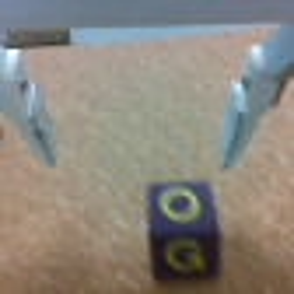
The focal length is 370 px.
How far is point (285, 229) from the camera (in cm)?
21.4
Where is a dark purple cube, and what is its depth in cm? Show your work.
Pixel: (180, 229)
Opposite edges: (152, 231), (218, 231)
Size in pixels = 218 − 152 = 66 px
Physical size ≈ 3.1 cm
Depth = focal length × physical size ÷ size in pixels = 370 × 3.1 ÷ 66 = 17.4 cm
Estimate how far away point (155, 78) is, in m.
0.387
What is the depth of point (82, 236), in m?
0.219
